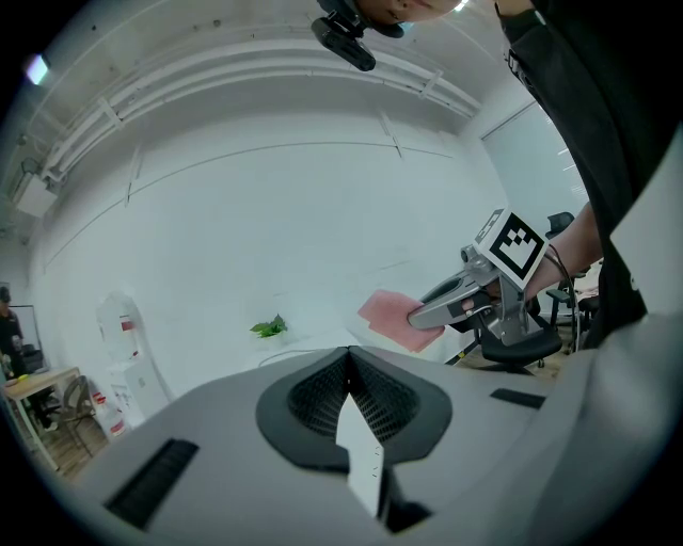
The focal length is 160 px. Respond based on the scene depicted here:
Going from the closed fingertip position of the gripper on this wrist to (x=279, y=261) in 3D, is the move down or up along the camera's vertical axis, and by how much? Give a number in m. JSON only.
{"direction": "up", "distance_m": 0.114}

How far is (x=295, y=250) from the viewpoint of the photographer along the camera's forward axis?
3.288 feet

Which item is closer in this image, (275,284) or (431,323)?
(431,323)

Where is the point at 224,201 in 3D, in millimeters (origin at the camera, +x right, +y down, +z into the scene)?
(-815, -482, 902)

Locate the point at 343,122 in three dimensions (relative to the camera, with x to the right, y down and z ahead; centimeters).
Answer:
(-0.9, -141.4, 119.9)

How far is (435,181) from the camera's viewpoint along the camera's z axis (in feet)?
4.577

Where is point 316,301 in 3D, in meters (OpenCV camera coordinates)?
(-0.176, 0.191, 1.008)

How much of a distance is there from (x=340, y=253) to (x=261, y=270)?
1.712 ft

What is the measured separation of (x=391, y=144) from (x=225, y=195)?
1.517 metres

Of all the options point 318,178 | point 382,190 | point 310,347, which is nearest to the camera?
point 310,347

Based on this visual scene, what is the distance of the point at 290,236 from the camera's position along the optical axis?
1.002 meters

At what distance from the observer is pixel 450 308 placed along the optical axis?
0.547 ft

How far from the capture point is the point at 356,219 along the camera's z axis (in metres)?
1.128

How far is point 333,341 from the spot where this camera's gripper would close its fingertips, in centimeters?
79.8

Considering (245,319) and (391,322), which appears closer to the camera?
(391,322)

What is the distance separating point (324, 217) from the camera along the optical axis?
1070mm

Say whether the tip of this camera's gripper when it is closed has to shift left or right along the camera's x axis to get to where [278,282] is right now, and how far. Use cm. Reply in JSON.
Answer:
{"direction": "left", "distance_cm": 41.9}

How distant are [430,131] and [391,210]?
4.984 feet

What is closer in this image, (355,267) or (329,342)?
(329,342)

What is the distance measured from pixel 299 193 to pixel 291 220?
20.9cm

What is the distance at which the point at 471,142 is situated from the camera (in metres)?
1.536

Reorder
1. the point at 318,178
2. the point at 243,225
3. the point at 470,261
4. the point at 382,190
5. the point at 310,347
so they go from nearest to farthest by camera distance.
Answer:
the point at 470,261, the point at 310,347, the point at 243,225, the point at 318,178, the point at 382,190

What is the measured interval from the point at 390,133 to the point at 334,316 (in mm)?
1814

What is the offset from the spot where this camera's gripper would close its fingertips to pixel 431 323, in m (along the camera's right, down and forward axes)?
(0.104, 0.014, 0.077)

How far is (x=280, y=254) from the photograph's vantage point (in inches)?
38.42

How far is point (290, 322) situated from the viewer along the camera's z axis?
0.957 meters

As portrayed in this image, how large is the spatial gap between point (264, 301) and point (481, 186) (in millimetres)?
2839
